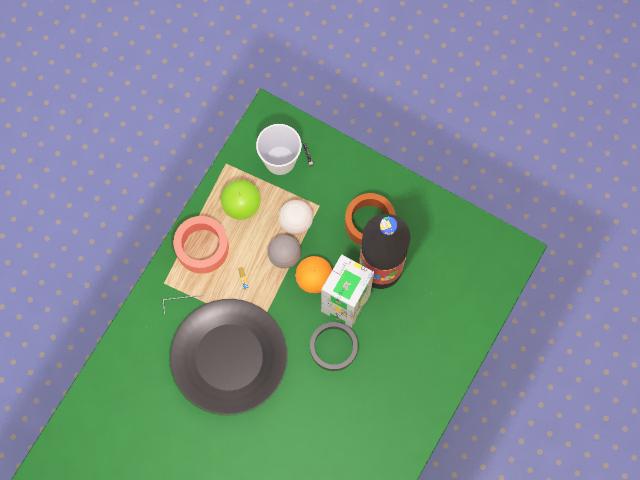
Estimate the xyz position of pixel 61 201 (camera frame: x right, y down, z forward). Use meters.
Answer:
(-0.652, -0.097, 3.288)

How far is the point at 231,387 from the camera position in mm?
2546

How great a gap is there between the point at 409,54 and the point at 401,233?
114.4 cm

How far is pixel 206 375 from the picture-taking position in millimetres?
2552

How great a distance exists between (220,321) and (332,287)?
0.947ft

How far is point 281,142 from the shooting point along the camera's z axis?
2.662 meters

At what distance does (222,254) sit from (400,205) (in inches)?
14.87

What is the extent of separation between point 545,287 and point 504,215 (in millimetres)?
209

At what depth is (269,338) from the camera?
2.565m

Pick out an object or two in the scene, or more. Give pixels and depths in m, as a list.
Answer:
- plate (228,356): 2.562 m

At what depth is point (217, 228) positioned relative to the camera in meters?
2.586

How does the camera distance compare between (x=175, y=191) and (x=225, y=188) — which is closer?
(x=225, y=188)

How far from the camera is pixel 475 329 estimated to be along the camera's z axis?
2.583m

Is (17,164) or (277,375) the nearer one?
(277,375)

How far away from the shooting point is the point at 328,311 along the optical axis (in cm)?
255.4

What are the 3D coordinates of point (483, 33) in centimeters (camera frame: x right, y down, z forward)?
(42.8, -54.1, 341.3)

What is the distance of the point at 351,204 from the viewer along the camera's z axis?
8.532ft
